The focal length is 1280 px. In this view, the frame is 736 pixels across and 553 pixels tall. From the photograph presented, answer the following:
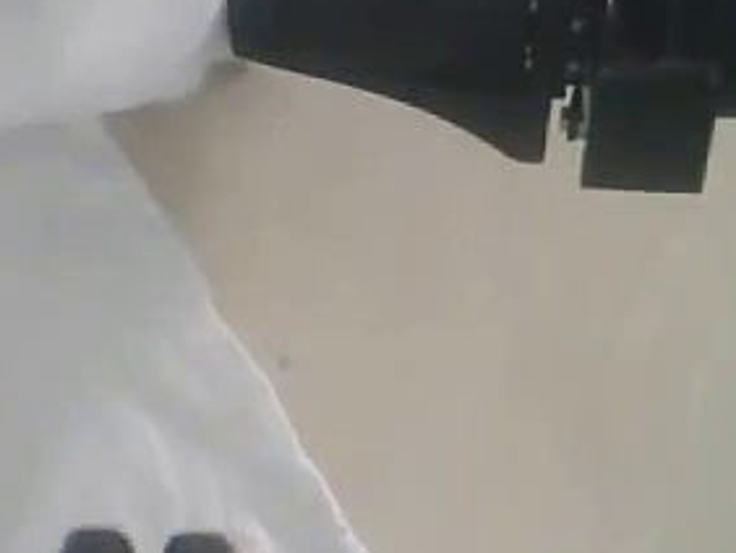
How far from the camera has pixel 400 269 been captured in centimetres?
34.4

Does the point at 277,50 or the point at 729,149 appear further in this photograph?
the point at 729,149

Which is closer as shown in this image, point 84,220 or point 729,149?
point 84,220

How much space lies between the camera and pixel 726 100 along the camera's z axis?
0.25m

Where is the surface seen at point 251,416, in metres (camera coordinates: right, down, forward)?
(-0.025, 0.030, 0.276)

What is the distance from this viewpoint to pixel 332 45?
0.855 ft

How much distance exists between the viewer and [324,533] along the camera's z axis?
0.948 feet

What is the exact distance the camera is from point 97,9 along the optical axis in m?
0.24

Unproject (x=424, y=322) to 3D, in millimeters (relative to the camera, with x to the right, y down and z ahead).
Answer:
(15, 12, 349)

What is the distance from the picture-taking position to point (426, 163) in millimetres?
364

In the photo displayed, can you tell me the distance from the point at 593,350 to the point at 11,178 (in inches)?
9.56

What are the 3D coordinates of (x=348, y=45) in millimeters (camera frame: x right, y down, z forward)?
(-4, -46, 259)

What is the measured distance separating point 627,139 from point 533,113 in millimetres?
19

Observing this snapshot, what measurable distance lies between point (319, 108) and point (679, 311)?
8.48 inches

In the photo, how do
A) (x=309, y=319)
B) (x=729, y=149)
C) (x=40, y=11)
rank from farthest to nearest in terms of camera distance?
(x=729, y=149)
(x=309, y=319)
(x=40, y=11)

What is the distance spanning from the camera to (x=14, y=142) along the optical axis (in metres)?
0.24

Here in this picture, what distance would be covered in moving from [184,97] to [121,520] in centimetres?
9.5

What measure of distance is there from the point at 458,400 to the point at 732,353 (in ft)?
0.68

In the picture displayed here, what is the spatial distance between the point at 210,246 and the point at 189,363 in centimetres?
3.1

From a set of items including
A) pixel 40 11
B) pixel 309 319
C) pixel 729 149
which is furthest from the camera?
pixel 729 149

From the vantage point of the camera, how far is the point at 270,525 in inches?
10.86

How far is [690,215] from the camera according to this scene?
0.52 metres
